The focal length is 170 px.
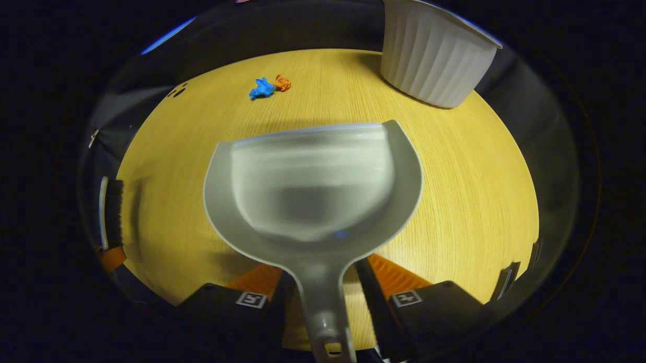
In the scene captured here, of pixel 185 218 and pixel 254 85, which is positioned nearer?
pixel 185 218

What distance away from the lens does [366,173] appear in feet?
0.532

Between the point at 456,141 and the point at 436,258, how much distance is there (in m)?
0.191

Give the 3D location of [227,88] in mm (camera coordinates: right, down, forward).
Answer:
(-208, -227, 261)

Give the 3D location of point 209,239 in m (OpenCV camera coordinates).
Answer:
(-0.128, 0.073, 0.145)

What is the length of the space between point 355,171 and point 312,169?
1.70 inches

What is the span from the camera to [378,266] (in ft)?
0.349

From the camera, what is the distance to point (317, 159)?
0.564 feet

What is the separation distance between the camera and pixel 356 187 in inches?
6.25

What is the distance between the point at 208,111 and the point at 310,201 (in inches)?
10.93

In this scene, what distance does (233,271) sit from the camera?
0.132m

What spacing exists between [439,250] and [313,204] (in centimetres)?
14.7

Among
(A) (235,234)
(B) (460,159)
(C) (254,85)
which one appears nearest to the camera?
(A) (235,234)

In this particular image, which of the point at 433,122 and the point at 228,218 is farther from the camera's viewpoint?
the point at 433,122

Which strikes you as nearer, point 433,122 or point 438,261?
point 438,261

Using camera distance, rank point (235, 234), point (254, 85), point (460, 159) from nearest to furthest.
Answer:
point (235, 234) < point (460, 159) < point (254, 85)

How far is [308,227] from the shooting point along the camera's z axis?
0.149 m

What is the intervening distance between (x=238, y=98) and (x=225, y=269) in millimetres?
301

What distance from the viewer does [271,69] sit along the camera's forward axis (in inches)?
11.18

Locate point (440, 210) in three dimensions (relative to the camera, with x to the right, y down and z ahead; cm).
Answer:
(13.0, 3.6, 14.8)

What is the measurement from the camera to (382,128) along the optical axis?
0.169 m

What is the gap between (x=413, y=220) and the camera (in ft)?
0.484

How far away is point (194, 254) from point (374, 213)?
21.4 centimetres
